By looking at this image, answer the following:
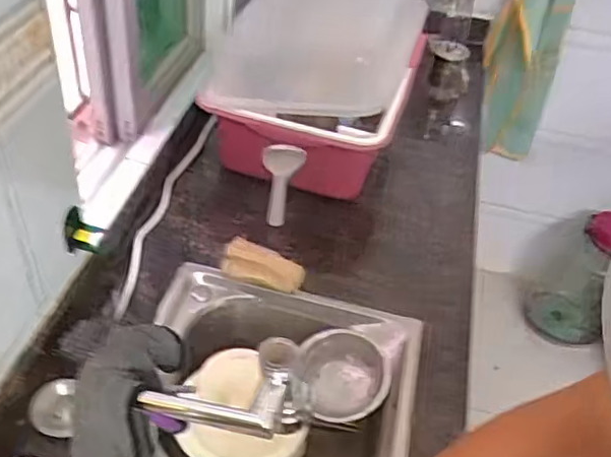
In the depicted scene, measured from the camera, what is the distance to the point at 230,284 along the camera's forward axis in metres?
1.050

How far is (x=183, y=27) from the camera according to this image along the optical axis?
5.409 feet

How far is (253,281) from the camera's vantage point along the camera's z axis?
3.422 feet

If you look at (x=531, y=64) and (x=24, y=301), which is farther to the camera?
(x=531, y=64)

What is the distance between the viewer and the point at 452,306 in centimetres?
105.9

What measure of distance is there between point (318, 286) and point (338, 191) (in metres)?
0.233

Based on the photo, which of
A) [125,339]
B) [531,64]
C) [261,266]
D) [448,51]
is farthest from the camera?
[531,64]

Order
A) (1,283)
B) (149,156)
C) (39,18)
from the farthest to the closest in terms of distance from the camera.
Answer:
(149,156)
(1,283)
(39,18)

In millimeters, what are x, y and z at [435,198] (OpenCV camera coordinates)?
(267, -58, 1321)

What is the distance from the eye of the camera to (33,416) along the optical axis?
2.580ft

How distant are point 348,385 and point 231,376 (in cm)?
19.8

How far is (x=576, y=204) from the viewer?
2.500 m

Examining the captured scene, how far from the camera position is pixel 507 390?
7.200 ft

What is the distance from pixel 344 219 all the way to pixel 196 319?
353 millimetres

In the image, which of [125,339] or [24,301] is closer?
[125,339]

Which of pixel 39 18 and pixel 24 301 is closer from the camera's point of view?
pixel 39 18

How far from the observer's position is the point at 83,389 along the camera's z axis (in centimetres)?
56.9

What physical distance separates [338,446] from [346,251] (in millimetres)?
349

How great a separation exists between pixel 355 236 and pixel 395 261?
0.092 metres

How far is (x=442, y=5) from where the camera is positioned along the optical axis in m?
1.941

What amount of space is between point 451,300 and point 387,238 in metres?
0.188

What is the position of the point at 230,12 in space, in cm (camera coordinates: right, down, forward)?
(-17.0, -47.4, 140.5)

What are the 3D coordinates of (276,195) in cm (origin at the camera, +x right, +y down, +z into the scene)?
(-5.8, -5.9, 117.1)
